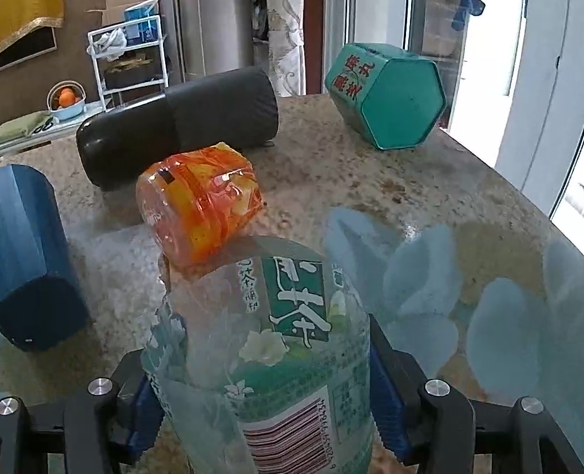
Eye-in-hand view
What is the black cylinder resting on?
A brown tabletop
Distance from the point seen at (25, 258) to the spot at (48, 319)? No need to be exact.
4 cm.
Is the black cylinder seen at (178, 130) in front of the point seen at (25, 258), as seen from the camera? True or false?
False.
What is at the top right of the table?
A green hexagonal object
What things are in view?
A black cylinder, an orange object, a dark blue object, a green hexagonal object, a clear patterned object in a black gripper, a tabletop and a white rack.
